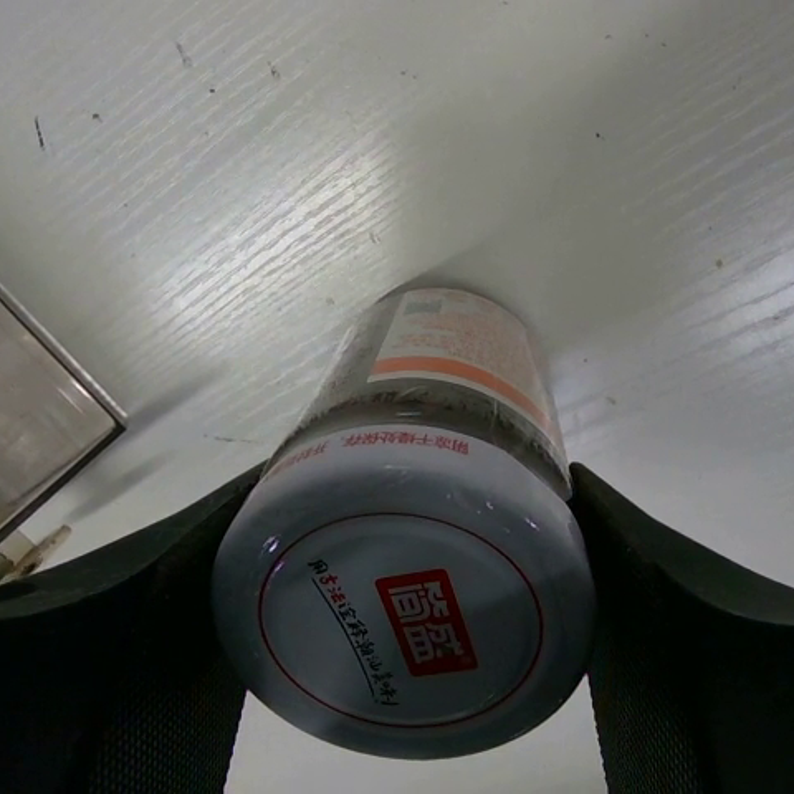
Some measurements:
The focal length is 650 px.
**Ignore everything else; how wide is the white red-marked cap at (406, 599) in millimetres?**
59 mm

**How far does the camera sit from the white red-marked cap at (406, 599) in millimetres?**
98 mm

